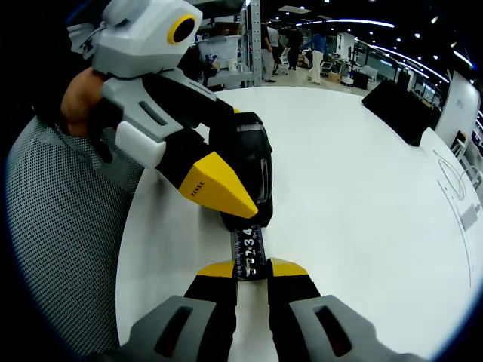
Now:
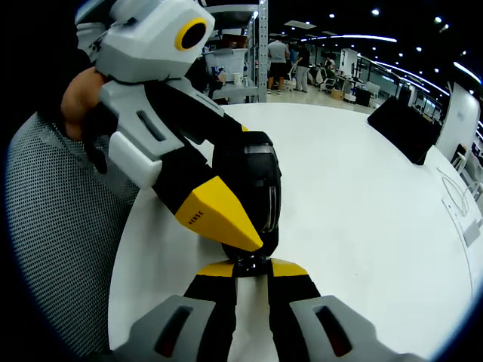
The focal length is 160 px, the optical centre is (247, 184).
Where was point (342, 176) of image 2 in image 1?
[336, 155]
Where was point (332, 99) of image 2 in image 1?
[329, 83]
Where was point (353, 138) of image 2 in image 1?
[348, 119]
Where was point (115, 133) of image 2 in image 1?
[122, 122]
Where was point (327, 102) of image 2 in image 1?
[324, 85]
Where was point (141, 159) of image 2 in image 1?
[147, 141]
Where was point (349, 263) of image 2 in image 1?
[344, 239]
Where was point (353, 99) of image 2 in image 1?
[351, 82]
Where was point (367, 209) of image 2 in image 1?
[362, 187]
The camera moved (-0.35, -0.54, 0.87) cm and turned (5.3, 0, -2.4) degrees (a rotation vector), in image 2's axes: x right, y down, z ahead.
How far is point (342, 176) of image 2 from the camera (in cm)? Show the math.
Match in image 1: (336, 155)
Lens distortion: too large to triangulate
Depth ≈ 20.0 cm
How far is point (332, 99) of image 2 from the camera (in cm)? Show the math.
Match in image 1: (329, 83)
Lens distortion: too large to triangulate
Depth ≈ 338.3 cm
